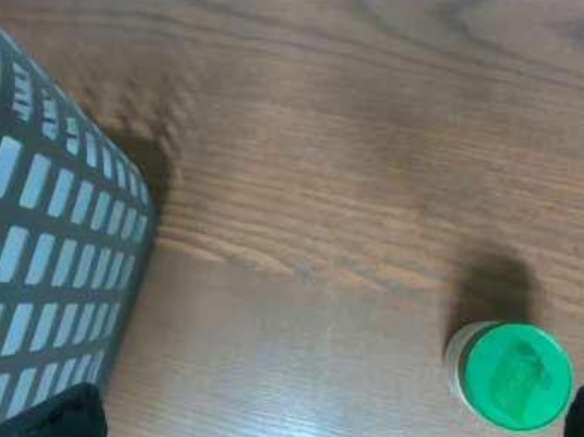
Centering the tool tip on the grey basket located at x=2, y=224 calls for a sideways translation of 14 centimetres to the left.
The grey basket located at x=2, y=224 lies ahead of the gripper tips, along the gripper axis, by 12 centimetres.
